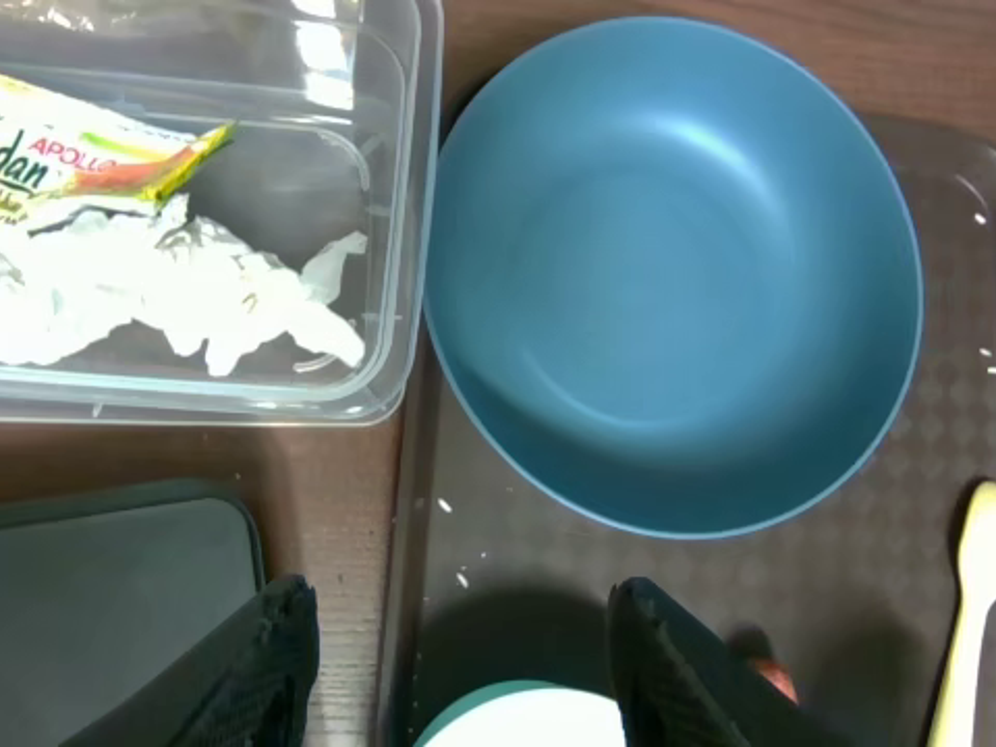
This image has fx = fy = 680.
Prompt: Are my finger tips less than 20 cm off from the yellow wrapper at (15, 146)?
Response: No

